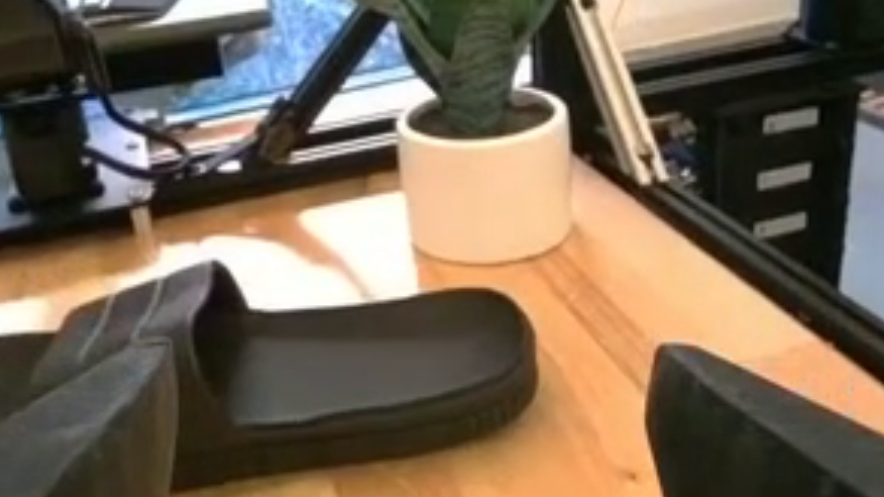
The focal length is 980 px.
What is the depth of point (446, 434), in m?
0.40
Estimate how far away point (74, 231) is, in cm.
65.3
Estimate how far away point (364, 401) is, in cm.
39.9
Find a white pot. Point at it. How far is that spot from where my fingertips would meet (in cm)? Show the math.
Where the fingertips would meet: pixel (420, 388), depth ~ 11.0 cm
White pot: pixel (485, 189), depth ~ 53.3 cm
Forward = object depth - fingertip depth = 53.3 - 11.0 = 42.3 cm
Right of the fingertips ~ 7.5 cm
Down from the fingertips ~ -3.4 cm
Total distance = sqrt(forward**2 + right**2 + down**2) = sqrt(42.3**2 + 7.5**2 + (-3.4)**2) = 43.1 cm
